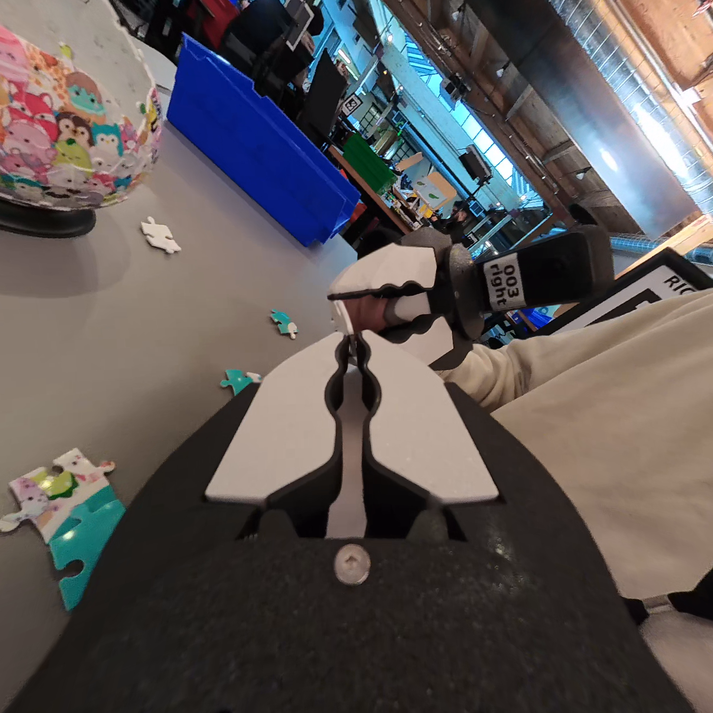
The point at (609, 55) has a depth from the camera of 257.3 centimeters.
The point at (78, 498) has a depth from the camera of 12.6 centimeters.
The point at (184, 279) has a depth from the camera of 25.8 centimeters.
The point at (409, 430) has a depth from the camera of 7.8 centimeters.
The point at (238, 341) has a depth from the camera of 25.6 centimeters.
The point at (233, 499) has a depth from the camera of 6.3 centimeters.
